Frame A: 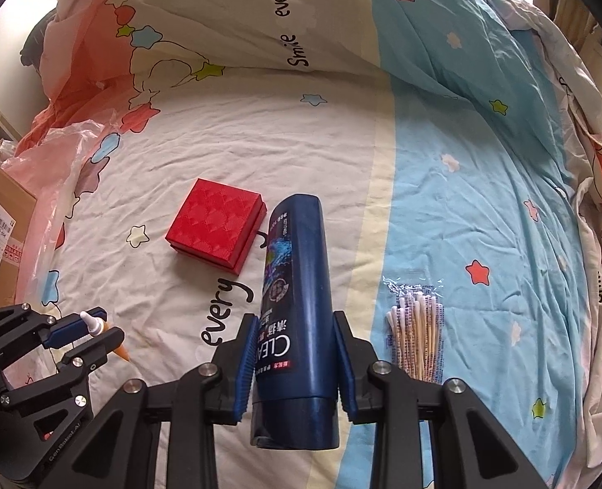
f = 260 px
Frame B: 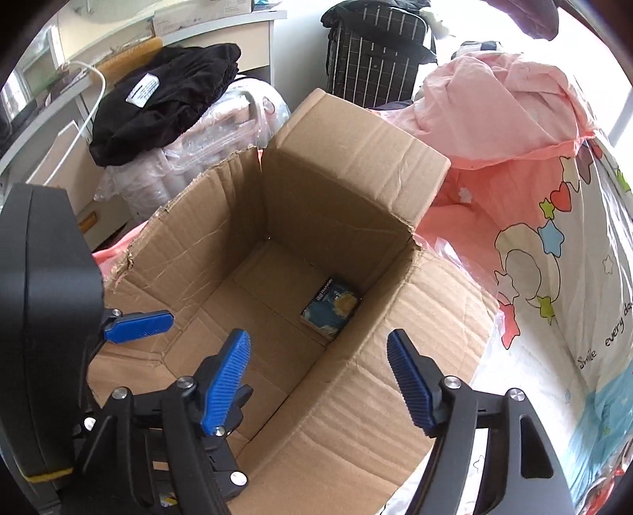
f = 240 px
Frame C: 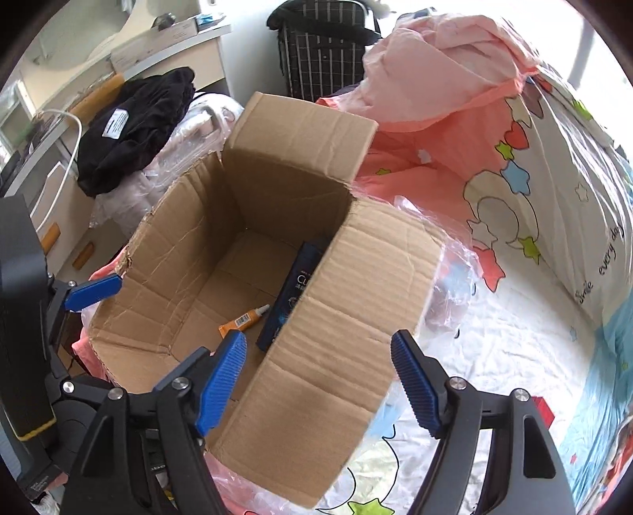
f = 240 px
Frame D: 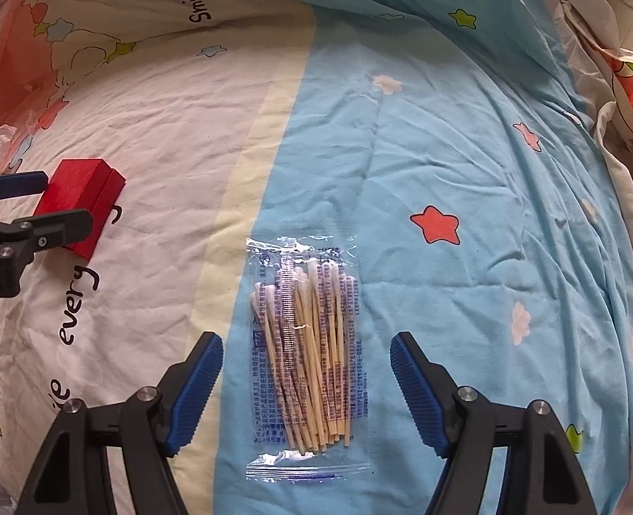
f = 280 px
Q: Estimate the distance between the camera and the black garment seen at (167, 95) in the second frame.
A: I'd estimate 230 millimetres.
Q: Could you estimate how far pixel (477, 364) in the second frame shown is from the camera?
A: Roughly 129 millimetres from the viewpoint.
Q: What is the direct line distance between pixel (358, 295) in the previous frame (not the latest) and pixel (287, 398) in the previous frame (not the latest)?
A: That's roughly 82 millimetres.
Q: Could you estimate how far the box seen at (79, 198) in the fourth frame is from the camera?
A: 138 millimetres.
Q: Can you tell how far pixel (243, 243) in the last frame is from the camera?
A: Depth: 163 millimetres.
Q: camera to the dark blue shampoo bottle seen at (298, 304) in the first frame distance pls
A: About 100 millimetres from the camera.
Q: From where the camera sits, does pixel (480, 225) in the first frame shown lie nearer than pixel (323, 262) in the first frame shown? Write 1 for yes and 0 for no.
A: 0
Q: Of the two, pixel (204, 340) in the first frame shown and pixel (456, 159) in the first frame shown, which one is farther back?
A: My answer is pixel (456, 159) in the first frame shown.
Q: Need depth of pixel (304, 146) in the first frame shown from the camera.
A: Looks like 279 millimetres.
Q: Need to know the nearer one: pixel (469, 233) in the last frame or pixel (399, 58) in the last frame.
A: Pixel (469, 233) in the last frame, I think.
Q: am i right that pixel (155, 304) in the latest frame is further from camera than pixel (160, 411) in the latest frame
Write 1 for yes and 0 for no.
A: 1
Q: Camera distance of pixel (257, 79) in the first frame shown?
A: Depth: 336 millimetres.
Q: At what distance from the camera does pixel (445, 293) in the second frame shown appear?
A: I'd estimate 149 millimetres.
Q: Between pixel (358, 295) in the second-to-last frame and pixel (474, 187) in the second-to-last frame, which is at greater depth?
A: Pixel (474, 187) in the second-to-last frame, it's more distant.
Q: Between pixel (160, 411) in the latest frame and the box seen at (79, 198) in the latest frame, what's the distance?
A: It comes to 162 millimetres.
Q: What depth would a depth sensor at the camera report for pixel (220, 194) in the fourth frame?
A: Maybe 175 millimetres.
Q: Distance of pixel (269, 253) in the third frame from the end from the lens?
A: Estimated at 317 millimetres.
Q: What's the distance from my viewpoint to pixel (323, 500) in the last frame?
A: I'd estimate 111 millimetres.
